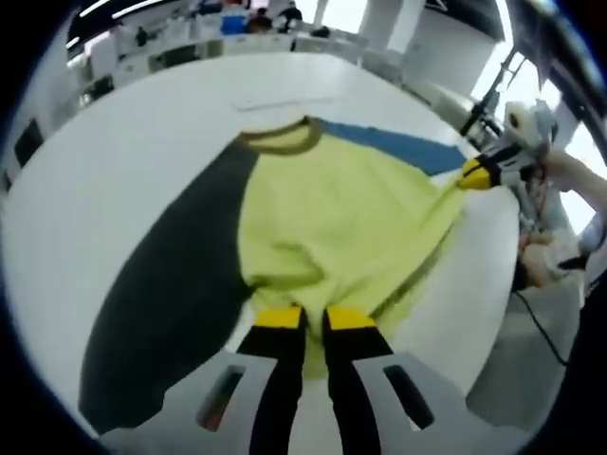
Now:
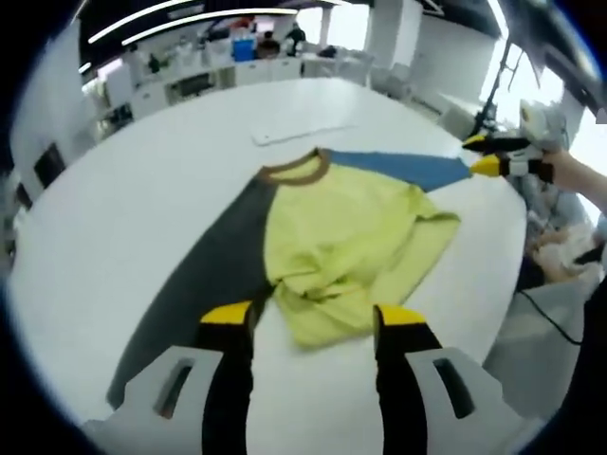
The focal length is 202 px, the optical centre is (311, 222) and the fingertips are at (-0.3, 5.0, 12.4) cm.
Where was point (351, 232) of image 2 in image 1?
[342, 216]
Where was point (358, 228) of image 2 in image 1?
[353, 212]
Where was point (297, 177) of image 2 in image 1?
[281, 146]
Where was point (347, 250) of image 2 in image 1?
[336, 238]
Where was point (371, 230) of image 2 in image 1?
[368, 215]
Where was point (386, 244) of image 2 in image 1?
[382, 232]
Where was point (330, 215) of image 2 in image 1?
[320, 193]
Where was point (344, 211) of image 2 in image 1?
[337, 190]
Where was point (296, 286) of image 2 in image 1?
[273, 280]
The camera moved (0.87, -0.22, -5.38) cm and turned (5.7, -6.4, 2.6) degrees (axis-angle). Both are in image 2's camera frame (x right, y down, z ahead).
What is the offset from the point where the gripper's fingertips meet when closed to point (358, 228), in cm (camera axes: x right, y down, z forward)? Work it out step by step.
In image 1: (353, 212)
Lens distortion: small
Corrected for the turn = (353, 212) rotated by (-5.7, 6.4, -2.6) degrees = (377, 230)
Disparity in x = 377 − 358 = 19 px
Pixels from centre = 377 − 311 = 66 px
Depth = (focal length × move right − pixels from centre × move ahead) / disparity = (202 × 0.87 − 66 × (-5.38)) / 19 = (175.74 − (-355.08)) / 19 = 530.82 / 19 = 27.9 cm
Right of the camera = (x − centre x) × depth / focal length = (358 − 311) × 27.9 / 202 = 6.5 cm
Down from the camera = (y − centre y) × depth / focal length = (228 − 222) × 27.9 / 202 = 0.8 cm
Offset = (right, down, depth) − fingertips = (6.5, 0.8, 27.9) − (-0.3, 5.0, 12.4) = (6.8, -4.2, 15.5) cm
If I closed now, would that point be between the fingertips? no
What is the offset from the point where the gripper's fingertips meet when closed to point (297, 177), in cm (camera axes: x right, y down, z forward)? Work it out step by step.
In image 1: (281, 146)
Lens distortion: small
Corrected for the turn = (281, 146) rotated by (-5.7, 6.4, -2.6) degrees = (302, 170)
Disparity in y = 170 − 177 = -7 px, too small to triangulate
Depth by eye ≈ 33.7 cm
Right of the camera = (x − centre x) × depth / focal length = (297 − 311) × 33.7 / 202 = -2.3 cm
Down from the camera = (y − centre y) × depth / focal length = (177 − 222) × 33.7 / 202 = -7.5 cm
Offset = (right, down, depth) − fingertips = (-2.3, -7.5, 33.7) − (-0.3, 5.0, 12.4) = (-2.0, -12.5, 21.3) cm
If I closed now, would that point be between the fingertips? no
